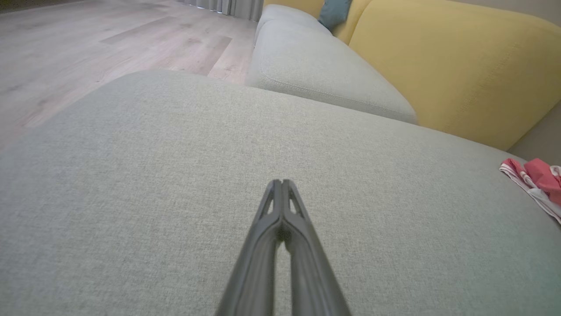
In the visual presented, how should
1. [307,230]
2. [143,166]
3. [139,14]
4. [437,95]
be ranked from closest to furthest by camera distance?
[307,230], [143,166], [437,95], [139,14]

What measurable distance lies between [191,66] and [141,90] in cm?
119.8

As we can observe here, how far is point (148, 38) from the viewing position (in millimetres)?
1559

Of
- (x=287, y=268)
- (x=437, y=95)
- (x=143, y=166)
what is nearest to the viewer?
(x=287, y=268)

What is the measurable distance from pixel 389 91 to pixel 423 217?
61.6 cm

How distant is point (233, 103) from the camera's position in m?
0.343

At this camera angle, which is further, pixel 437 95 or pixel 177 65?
pixel 177 65

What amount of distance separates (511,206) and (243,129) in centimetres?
41.6

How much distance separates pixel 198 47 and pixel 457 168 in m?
1.886

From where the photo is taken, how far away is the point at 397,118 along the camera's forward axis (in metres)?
0.675

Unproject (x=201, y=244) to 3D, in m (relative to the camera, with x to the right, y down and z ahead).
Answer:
(-0.063, 0.061, 0.169)

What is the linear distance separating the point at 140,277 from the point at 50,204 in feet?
0.336

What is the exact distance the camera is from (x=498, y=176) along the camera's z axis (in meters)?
0.369

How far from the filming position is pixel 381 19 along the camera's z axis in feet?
3.648

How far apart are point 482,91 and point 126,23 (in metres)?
2.347

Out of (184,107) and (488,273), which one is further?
(184,107)

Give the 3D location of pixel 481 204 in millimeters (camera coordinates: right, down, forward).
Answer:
(282, 51, 290)

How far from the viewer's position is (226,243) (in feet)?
0.571

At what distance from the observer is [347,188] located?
24.9 centimetres

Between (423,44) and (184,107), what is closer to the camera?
(184,107)

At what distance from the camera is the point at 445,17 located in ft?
2.359

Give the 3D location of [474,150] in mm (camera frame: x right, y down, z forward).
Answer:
(420, -37, 448)

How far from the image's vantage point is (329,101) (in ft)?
2.066
